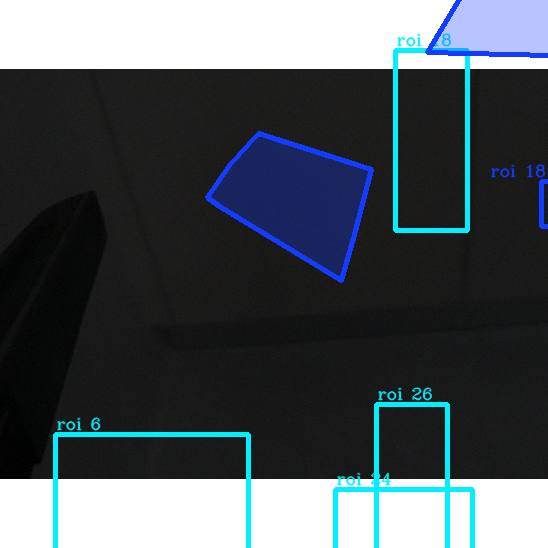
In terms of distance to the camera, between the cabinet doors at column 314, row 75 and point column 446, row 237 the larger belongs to point column 446, row 237.
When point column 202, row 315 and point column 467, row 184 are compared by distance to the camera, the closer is point column 467, row 184.
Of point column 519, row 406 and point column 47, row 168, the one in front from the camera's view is point column 47, row 168.
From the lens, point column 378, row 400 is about 880 mm away.
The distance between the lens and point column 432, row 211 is 748 mm.
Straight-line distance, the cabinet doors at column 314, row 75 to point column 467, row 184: 224 mm.
